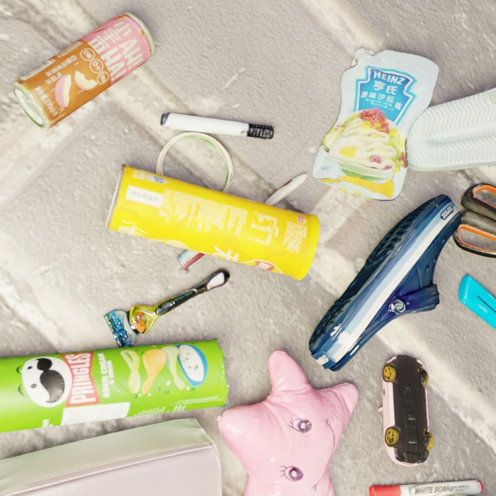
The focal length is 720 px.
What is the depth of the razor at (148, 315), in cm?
75.9
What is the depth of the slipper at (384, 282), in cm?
80.8
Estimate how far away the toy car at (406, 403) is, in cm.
82.3
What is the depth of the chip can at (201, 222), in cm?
74.9
